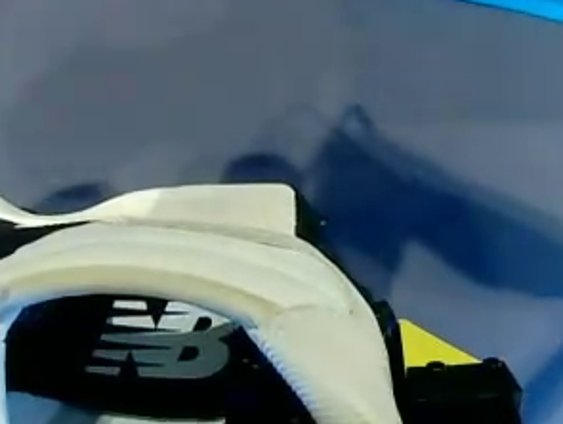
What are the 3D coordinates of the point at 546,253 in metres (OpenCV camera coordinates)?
(0.313, 0.057, 0.405)

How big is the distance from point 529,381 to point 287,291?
19.51 inches

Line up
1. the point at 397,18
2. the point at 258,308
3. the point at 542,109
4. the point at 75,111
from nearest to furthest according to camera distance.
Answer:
the point at 258,308 → the point at 75,111 → the point at 397,18 → the point at 542,109

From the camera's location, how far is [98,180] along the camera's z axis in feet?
1.085

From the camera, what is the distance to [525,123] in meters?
0.393

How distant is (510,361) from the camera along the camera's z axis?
0.404 meters

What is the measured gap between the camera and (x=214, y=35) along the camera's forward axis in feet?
1.111

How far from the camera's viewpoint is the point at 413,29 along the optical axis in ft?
1.201

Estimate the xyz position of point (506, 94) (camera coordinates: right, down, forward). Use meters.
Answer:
(0.250, -0.132, 0.387)

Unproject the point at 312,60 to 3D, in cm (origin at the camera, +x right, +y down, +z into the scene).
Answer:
(2.5, -14.0, 35.3)

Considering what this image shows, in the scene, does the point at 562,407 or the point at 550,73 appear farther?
the point at 562,407

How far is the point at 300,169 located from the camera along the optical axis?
0.357 m

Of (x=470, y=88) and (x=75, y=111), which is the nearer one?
(x=75, y=111)

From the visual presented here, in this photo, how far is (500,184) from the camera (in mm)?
390

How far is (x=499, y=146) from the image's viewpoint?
38.8 centimetres

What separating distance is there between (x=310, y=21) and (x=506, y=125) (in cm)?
24.4

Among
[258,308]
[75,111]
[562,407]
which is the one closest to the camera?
[258,308]

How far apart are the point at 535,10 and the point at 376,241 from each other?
348mm

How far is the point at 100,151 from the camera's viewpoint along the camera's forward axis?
32.9 cm

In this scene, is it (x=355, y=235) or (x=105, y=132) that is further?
(x=355, y=235)

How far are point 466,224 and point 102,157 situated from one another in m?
0.361

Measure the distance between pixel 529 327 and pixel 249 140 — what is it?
388 mm

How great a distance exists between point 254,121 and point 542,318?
0.408m
